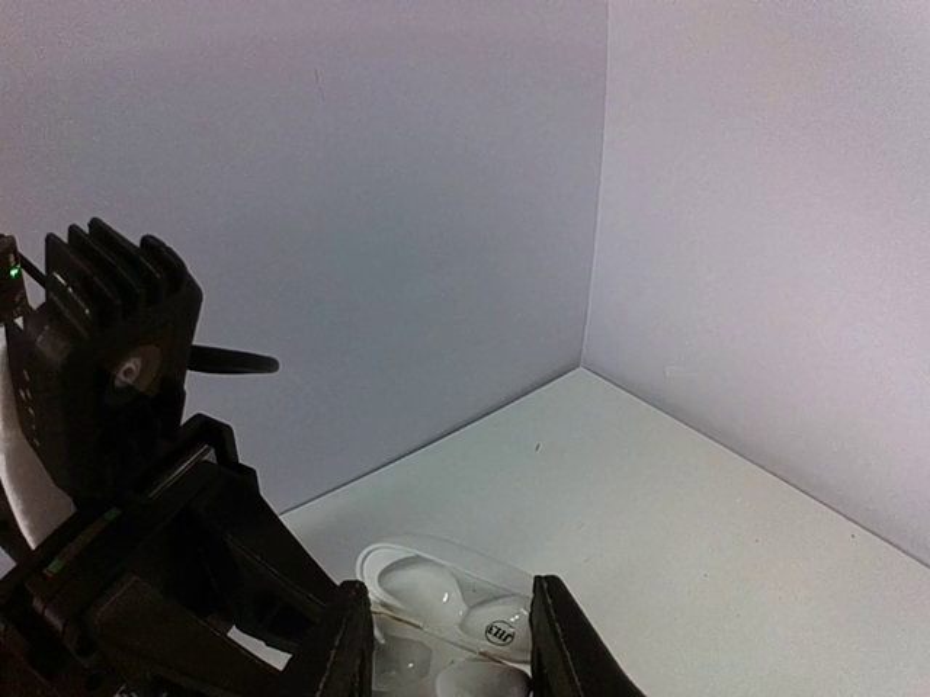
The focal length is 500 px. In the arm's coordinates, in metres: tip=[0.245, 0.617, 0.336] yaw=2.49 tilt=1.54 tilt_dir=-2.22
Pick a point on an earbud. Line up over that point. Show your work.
Earbud: pixel (483, 678)
Spot straight below the gripper: (453, 650)
Gap right in the picture ~ 0.008 m
Gap up in the picture ~ -0.007 m
Picture right, in the arm's axes = (cos(yaw), sin(yaw)) = (cos(2.49), sin(2.49)) = (-0.795, 0.606)
Picture up, in the arm's axes = (-sin(yaw), cos(yaw)) = (-0.606, -0.795)
Move = gap right * picture right + gap up * picture up = 0.008 * (-0.795, 0.606) + (-0.007) * (-0.606, -0.795) = (-0.002, 0.010) m
Target = tip + move = (0.245, 0.617) + (-0.002, 0.010) = (0.243, 0.627) m
Distance to move = sqrt((-0.002)**2 + 0.010**2) = 0.010 m
Lined up before moving (within 0.02 m)? 0.010 < 0.02, so yes
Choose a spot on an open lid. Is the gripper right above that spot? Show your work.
Open lid: pixel (451, 578)
Spot straight below the gripper: (453, 650)
Gap right in the picture ~ 0.000 m
Gap up in the picture ~ 0.014 m
Picture right, in the arm's axes = (cos(yaw), sin(yaw)) = (cos(2.49), sin(2.49)) = (-0.795, 0.606)
Picture up, in the arm's axes = (-sin(yaw), cos(yaw)) = (-0.606, -0.795)
Move = gap right * picture right + gap up * picture up = 0.000 * (-0.795, 0.606) + 0.014 * (-0.606, -0.795) = (-0.008, -0.011) m
Target = tip + move = (0.245, 0.617) + (-0.008, -0.011) = (0.237, 0.606) m
Distance to move = sqrt((-0.008)**2 + (-0.011)**2) = 0.014 m
Lined up (within 0.02 m)? 0.014 < 0.02, so yes
